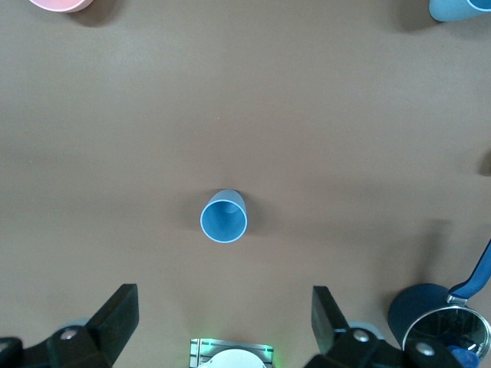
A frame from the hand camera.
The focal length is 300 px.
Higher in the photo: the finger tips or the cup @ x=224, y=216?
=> the cup @ x=224, y=216
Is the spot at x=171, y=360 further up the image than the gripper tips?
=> no
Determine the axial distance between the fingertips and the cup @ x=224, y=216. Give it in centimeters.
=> approx. 41.3 centimeters
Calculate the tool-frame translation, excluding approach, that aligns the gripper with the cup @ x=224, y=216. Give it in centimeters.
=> left by 3.0 centimeters and down by 4.9 centimeters
